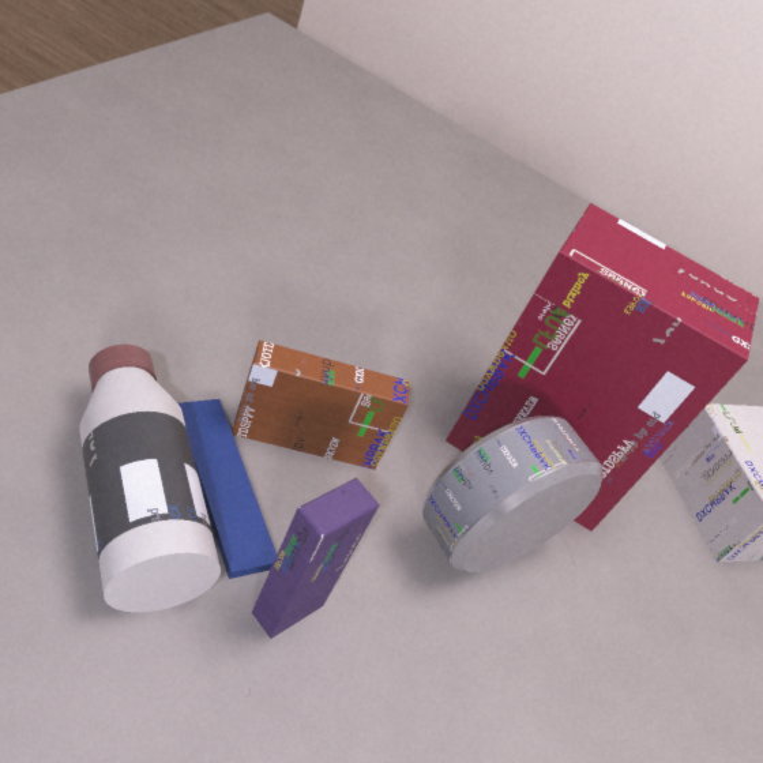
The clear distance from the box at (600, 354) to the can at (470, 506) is 0.3 inches.
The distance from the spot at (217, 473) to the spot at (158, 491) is 2.5 inches.
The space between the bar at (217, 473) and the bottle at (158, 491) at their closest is 0.4 inches.
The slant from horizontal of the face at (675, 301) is 0°.
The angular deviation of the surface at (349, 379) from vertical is 89°.
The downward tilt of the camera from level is 42°.
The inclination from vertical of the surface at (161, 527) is 86°.
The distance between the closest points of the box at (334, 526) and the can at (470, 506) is 2.1 inches.
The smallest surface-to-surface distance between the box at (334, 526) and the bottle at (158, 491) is 0.7 inches.
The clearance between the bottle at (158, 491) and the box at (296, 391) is 1.2 inches.
